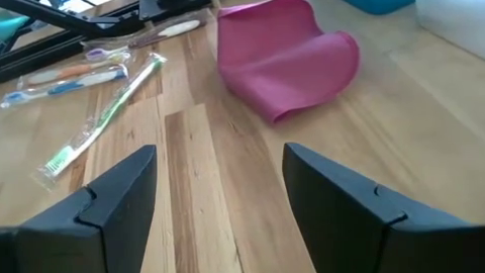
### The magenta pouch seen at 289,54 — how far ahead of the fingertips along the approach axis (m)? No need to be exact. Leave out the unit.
0.21

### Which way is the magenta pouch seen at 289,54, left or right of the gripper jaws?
right

